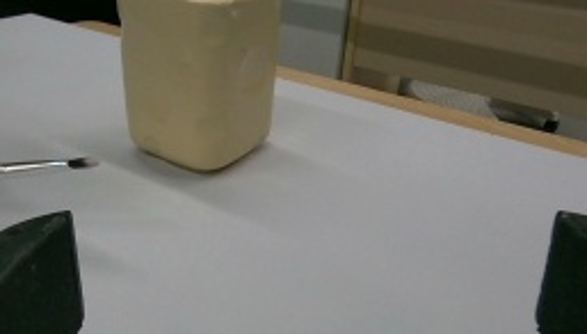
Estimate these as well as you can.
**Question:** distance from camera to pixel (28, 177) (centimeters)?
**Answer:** 30.5 centimeters

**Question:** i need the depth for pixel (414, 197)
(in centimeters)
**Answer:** 32.3 centimeters

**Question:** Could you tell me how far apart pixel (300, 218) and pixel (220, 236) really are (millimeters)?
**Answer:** 50 millimeters

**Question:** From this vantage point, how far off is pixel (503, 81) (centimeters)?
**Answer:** 142.2 centimeters

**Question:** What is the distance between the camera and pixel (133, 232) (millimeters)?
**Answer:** 264 millimeters

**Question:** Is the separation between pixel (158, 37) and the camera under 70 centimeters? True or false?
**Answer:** true

